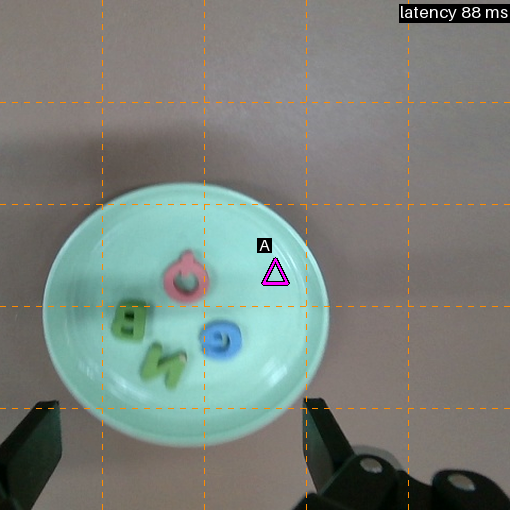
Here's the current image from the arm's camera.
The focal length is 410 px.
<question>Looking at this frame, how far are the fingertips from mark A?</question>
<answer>approximately 151 mm</answer>
